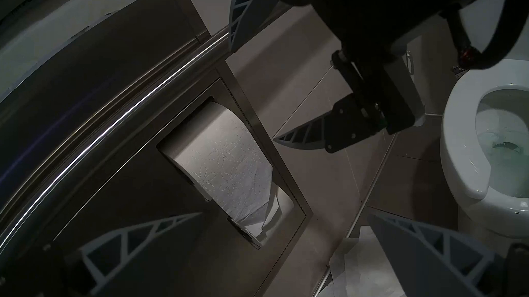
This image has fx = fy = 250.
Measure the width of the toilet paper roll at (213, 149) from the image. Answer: Approximately 4.9 inches.
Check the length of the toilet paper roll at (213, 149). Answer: Approximately 8.5 inches.
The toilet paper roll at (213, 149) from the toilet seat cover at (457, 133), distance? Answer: Approximately 21.4 inches.
